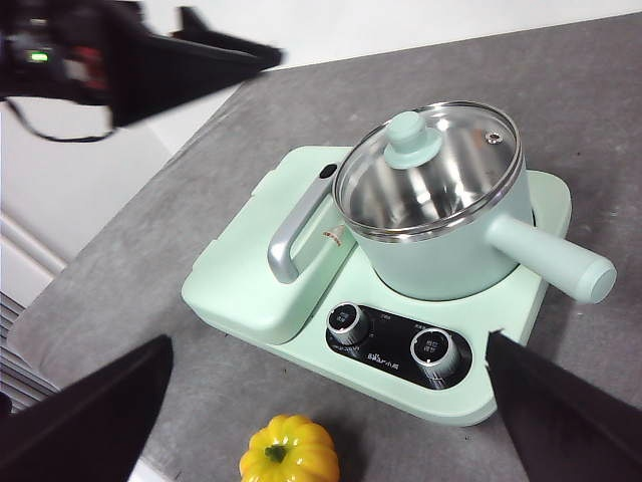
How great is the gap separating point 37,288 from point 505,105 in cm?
152.1

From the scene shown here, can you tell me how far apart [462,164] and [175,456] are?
402 mm

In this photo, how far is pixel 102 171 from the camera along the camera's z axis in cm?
149.4

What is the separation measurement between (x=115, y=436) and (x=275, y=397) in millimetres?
385

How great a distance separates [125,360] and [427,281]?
29.2cm

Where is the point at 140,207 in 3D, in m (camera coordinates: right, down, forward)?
(-0.369, -0.064, 0.891)

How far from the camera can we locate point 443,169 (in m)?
0.36

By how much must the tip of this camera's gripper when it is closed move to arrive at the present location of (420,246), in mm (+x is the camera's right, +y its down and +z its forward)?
(67, -25, 213)

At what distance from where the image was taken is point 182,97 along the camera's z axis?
28.7 cm

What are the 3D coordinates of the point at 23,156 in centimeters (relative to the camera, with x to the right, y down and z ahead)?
(-90.5, -24.8, 134.6)

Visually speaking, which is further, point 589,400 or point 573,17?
point 573,17

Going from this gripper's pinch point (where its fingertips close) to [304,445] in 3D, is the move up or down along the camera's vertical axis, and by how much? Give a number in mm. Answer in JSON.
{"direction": "down", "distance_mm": 133}

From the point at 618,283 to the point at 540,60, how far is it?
387mm

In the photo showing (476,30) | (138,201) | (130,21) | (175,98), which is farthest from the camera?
(138,201)

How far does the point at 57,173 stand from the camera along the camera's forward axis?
1416 millimetres

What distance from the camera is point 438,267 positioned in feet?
1.15

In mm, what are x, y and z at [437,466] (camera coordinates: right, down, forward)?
(84, 176, 353)

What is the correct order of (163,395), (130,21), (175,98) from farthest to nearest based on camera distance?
(175,98) → (130,21) → (163,395)

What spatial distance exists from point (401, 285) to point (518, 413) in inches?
11.38

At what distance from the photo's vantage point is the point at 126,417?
100mm

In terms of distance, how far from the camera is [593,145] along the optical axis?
1.630 feet

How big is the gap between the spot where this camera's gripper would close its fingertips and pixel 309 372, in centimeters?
35.9

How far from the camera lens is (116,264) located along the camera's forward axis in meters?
0.78

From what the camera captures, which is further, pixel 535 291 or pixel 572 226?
pixel 572 226

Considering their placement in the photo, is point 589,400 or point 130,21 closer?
point 589,400

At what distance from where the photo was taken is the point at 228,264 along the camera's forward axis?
19.55 inches

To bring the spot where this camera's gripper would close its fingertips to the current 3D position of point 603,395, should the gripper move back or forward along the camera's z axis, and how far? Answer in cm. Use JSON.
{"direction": "back", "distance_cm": 3.6}
